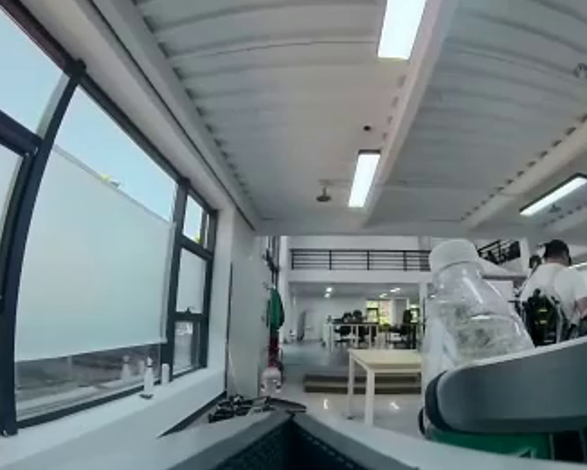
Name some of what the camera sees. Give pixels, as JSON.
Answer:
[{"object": "bottle", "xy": [467, 314]}]

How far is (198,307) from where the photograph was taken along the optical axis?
125.67 inches

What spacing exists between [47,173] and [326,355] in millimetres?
4560

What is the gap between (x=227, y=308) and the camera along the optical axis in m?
3.343

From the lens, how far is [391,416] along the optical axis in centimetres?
245.0

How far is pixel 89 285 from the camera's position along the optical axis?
1.550 meters

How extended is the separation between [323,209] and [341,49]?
2896 mm

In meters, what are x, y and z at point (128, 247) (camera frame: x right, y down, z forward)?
(-1.339, 0.068, 2.012)

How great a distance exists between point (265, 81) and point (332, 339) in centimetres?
405.9

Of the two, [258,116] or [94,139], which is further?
[258,116]

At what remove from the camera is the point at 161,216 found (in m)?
2.519

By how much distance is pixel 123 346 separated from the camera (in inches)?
71.69

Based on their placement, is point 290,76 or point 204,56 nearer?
point 204,56

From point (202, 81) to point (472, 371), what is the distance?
2.503 m

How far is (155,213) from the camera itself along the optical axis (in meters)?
2.443

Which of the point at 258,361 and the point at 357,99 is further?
the point at 258,361

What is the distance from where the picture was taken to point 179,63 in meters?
1.864

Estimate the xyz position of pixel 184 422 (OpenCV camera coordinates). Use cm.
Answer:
(-100.4, 168.2, 199.6)
